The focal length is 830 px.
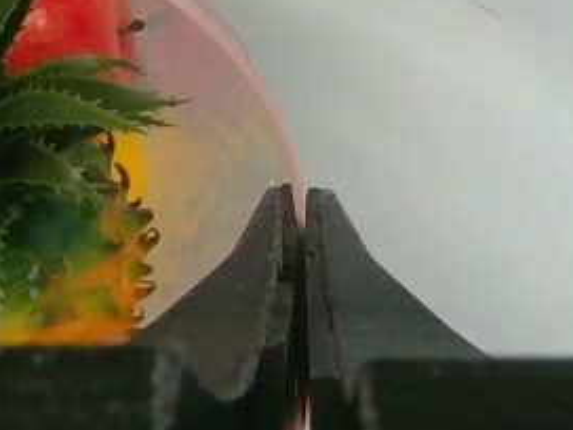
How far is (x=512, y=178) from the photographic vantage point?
0.531 m

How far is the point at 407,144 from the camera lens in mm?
508

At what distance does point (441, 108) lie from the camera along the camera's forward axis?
0.519 m

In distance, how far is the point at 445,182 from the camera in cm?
51.5

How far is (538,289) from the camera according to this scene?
52.9 cm

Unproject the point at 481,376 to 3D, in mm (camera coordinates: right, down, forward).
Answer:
(8, 7, 35)

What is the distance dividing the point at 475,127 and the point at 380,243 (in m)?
0.103

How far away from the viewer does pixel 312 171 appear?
48.5 cm

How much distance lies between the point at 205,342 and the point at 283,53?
41.8cm

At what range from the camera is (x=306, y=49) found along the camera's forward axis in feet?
1.618

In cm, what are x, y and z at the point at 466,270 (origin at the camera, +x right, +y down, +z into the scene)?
(11.1, 3.3, 51.2)

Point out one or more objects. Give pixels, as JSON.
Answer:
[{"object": "red fruit", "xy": [78, 15]}]

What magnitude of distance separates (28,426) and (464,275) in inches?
19.43

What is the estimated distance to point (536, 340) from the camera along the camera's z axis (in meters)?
0.525

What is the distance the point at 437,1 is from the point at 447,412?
0.523m
